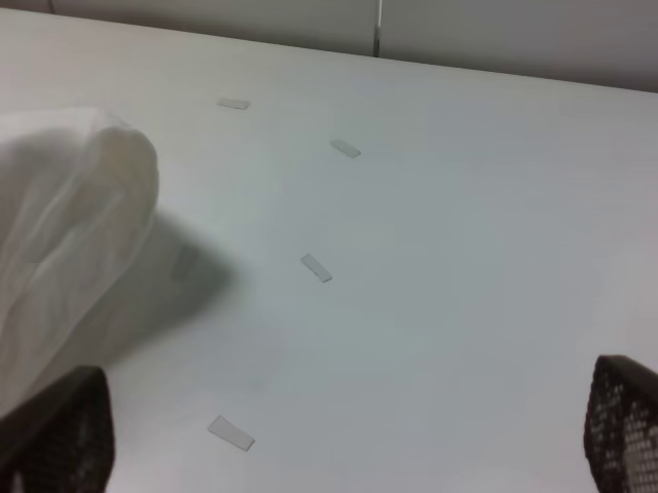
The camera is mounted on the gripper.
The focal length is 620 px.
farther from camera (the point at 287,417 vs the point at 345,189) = point at 345,189
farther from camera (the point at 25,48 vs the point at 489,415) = point at 25,48
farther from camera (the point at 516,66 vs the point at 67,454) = point at 516,66
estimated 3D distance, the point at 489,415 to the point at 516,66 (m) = 0.427
